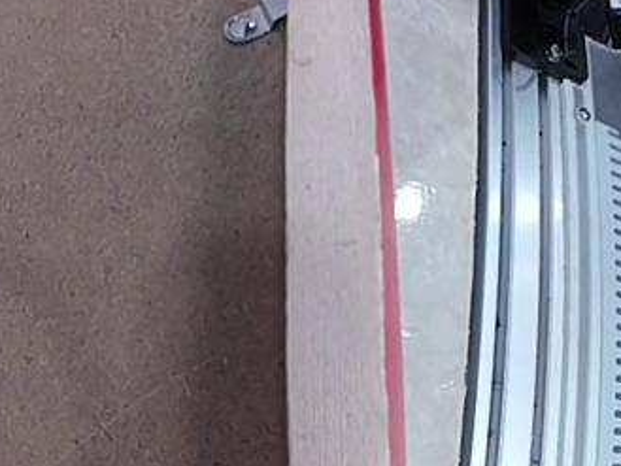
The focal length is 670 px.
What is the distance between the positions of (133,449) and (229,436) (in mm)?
19

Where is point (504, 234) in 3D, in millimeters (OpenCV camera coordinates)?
(111, 1, 372)

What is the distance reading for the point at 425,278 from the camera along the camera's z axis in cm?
34.5

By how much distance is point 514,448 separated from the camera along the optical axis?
33.1cm

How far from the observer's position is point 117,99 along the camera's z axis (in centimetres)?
13.2

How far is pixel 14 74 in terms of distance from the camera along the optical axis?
5.65 inches

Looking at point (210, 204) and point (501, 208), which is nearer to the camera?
point (210, 204)

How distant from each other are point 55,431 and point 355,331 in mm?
61

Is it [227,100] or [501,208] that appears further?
[501,208]

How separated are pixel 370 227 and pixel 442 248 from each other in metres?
0.26

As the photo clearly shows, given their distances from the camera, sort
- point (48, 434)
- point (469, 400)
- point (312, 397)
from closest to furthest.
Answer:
point (312, 397), point (48, 434), point (469, 400)

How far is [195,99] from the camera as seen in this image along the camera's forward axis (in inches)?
4.96

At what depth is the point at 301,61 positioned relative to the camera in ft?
0.36

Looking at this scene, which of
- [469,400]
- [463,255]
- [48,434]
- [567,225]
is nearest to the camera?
[48,434]

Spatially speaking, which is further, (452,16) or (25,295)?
(452,16)

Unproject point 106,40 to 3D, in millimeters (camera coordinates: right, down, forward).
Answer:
(-45, -42, 138)

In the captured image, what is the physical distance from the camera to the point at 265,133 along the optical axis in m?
0.12

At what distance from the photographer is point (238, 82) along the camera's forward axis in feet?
0.41

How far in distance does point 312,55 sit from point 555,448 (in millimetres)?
305

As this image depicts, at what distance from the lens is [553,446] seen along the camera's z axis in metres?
0.34

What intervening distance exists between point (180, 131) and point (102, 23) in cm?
3.9

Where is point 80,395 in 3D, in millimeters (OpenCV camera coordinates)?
(-42, 29, 114)

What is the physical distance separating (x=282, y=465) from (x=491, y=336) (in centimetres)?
26.8
